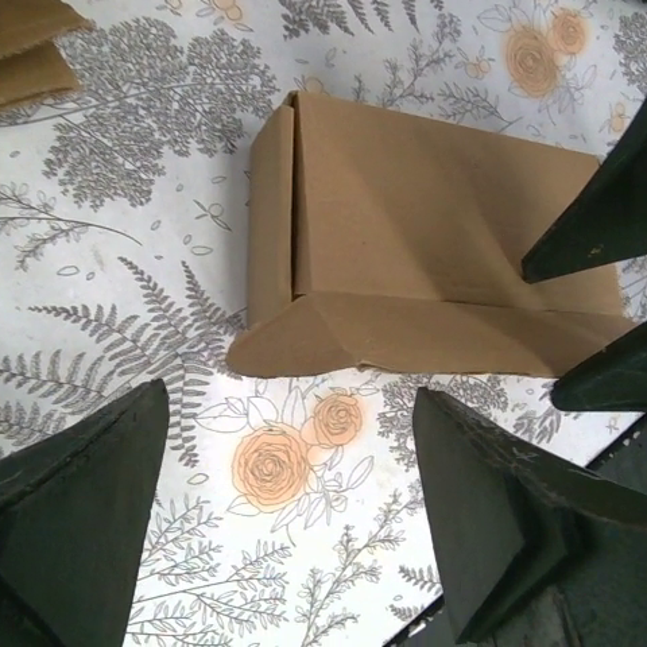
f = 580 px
1. What depth would a depth sensor at the camera report for the paper box at (403,202)?
Roughly 24.8 centimeters.
2. Is the paper box at (403,202) to your left, gripper-wise?
No.
